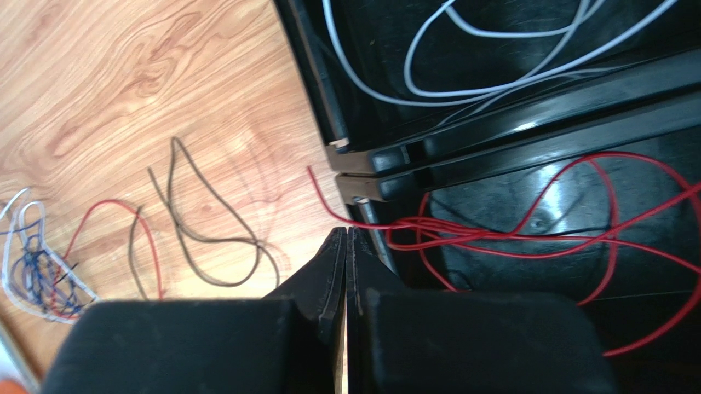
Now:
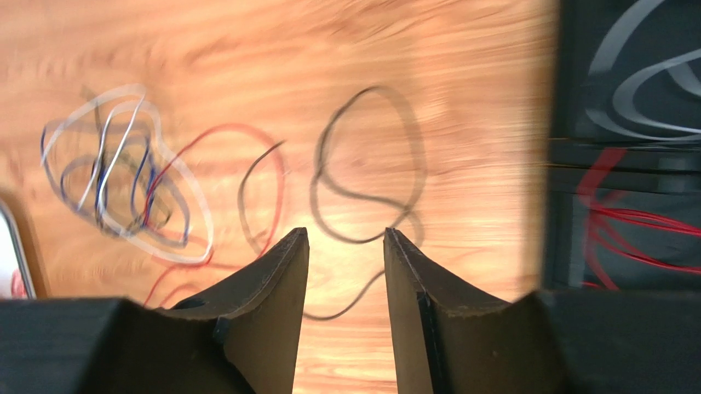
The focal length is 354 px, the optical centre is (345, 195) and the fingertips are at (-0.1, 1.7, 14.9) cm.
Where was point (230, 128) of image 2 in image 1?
[102, 203]
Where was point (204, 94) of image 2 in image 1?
[72, 178]
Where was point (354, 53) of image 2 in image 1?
[161, 103]
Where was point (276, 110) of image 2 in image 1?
[128, 176]
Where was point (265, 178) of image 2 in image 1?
[144, 242]
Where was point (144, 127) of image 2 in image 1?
[38, 223]
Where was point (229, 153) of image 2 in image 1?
[111, 226]
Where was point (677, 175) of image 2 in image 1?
[390, 176]
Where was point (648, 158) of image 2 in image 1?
[365, 160]
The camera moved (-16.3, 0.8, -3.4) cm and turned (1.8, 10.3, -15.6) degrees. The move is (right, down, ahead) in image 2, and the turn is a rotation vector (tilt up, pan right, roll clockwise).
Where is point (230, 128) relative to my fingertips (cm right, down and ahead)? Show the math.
In image 1: (102, 203)
Lens distortion: small
Corrected for the turn = (102, 203) rotated by (-1.8, -10.3, 15.6) degrees = (2, 131)
Disparity in x = 2 - 230 = -228 px
Pixels from centre = 2 - 345 = -343 px
Depth = (focal length * move right - pixels from centre * move ahead) / disparity = (354 * (-16.3) - (-343) * (-3.4)) / (-228) = (-5770.2 - 1166.2) / (-228) = -6936.4 / (-228) = 30.4 cm
Right of the camera = (x - centre x) * depth / focal length = (230 - 345) * 30.4 / 354 = -9.9 cm
Down from the camera = (y - centre y) * depth / focal length = (128 - 195) * 30.4 / 354 = -5.8 cm
Offset = (right, down, depth) - fingertips = (-9.9, -5.8, 30.4) - (-0.1, 1.7, 14.9) = (-9.8, -7.5, 15.5) cm
Would the fingertips close on that exact spot? no
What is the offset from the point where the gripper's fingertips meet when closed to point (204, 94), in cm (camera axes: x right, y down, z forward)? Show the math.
In image 1: (72, 178)
Lens distortion: small
Corrected for the turn = (72, 178) rotated by (-1.8, -10.3, 15.6) degrees = (-28, 92)
Disparity in x = -28 - 204 = -232 px
Pixels from centre = -28 - 345 = -373 px
Depth = (focal length * move right - pixels from centre * move ahead) / disparity = (354 * (-16.3) - (-373) * (-3.4)) / (-232) = (-5770.2 - 1268.2) / (-232) = -7038.4 / (-232) = 30.3 cm
Right of the camera = (x - centre x) * depth / focal length = (204 - 345) * 30.3 / 354 = -12.1 cm
Down from the camera = (y - centre y) * depth / focal length = (94 - 195) * 30.3 / 354 = -8.6 cm
Offset = (right, down, depth) - fingertips = (-12.1, -8.6, 30.3) - (-0.1, 1.7, 14.9) = (-12.0, -10.3, 15.4) cm
Would the fingertips close on that exact spot? no
